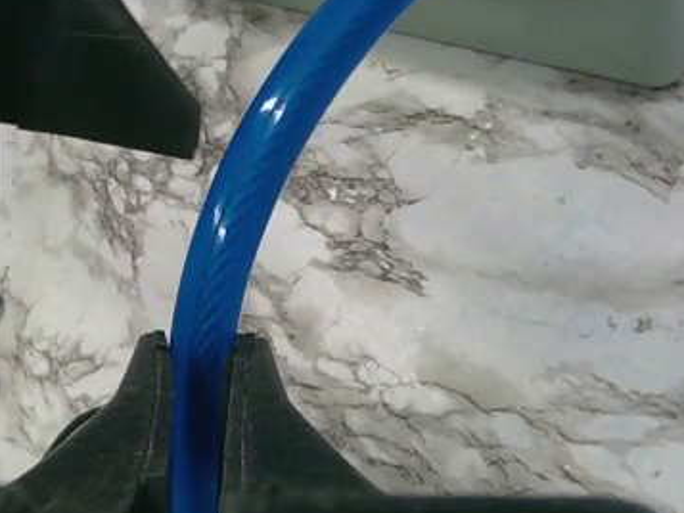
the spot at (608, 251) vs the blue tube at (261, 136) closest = the blue tube at (261, 136)
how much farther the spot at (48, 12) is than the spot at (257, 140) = 74 millimeters
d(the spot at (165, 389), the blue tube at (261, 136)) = 44 millimeters
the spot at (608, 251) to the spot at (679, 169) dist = 51 millimeters
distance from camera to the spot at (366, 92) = 475 millimeters
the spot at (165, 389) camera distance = 111 millimeters
